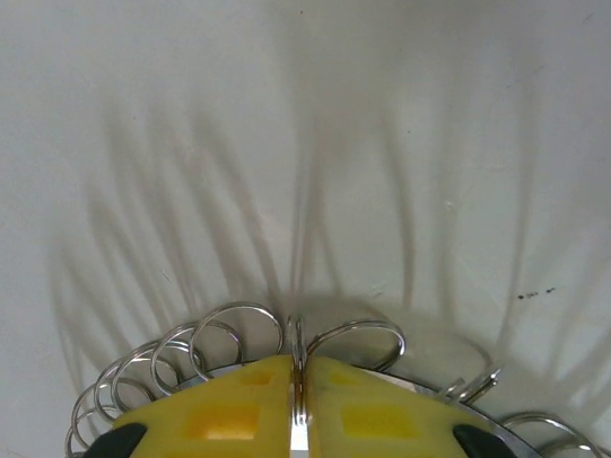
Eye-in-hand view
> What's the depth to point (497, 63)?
0.076 meters.
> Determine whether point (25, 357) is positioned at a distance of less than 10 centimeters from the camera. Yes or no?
No.
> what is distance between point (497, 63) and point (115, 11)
0.076 meters.
